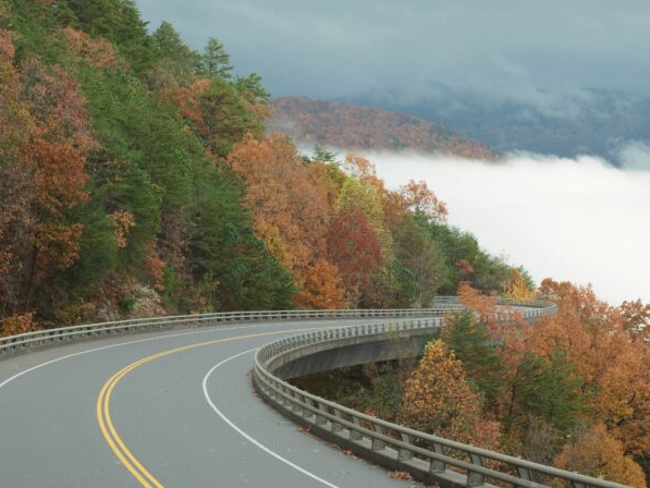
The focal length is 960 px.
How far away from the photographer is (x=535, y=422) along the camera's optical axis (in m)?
68.1

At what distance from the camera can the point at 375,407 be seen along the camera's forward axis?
234 ft

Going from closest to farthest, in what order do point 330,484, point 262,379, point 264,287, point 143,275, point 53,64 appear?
point 330,484, point 262,379, point 53,64, point 143,275, point 264,287

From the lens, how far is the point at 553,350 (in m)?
78.6

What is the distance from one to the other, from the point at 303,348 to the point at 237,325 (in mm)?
14692

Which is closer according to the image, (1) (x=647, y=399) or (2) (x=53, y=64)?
(2) (x=53, y=64)

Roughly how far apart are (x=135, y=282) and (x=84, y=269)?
11258mm

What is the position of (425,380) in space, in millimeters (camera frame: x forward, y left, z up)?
(65326, -6604, -9078)

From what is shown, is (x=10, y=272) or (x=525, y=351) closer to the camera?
(x=10, y=272)

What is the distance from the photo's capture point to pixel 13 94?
45.1 metres

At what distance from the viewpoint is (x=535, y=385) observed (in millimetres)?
71453

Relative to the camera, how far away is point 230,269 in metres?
75.7

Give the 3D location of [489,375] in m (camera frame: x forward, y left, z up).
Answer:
(69.79, -11.54, -9.25)

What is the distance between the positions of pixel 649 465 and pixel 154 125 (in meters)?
45.5

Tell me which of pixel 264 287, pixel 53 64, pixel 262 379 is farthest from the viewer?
pixel 264 287

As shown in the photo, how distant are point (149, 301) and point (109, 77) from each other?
18095mm

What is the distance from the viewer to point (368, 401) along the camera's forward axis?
7224cm

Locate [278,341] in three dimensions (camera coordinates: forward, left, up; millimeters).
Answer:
(48641, 2370, -4898)

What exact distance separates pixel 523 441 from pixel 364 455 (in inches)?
1964

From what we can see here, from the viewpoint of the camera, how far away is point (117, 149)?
56114 mm

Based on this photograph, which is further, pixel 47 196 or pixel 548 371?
pixel 548 371

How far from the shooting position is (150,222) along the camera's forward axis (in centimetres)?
6021

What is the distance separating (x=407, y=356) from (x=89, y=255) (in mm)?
27299
